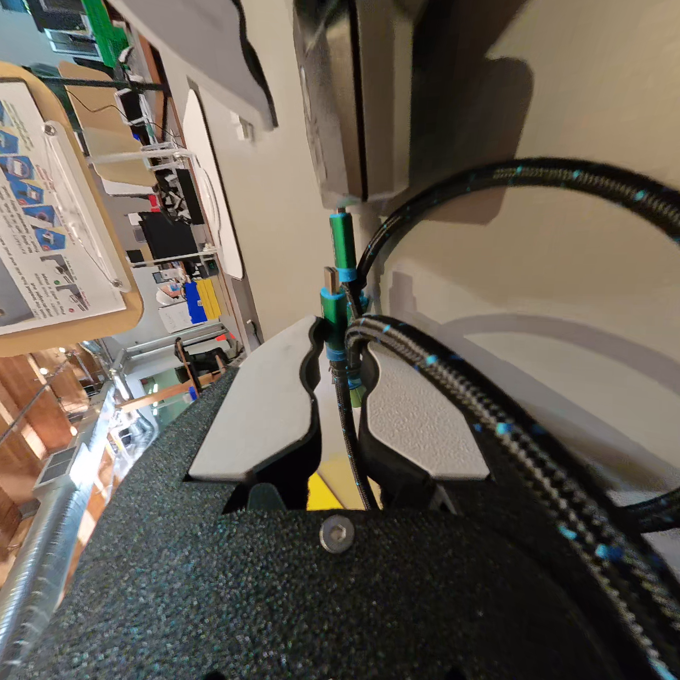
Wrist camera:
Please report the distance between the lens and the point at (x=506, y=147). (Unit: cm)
8.4
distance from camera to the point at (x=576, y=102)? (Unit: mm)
69
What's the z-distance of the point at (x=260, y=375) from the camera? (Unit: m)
0.091
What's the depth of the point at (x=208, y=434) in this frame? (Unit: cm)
7.2
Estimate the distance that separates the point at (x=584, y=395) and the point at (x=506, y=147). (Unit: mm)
78
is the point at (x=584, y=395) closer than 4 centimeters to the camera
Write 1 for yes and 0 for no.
0
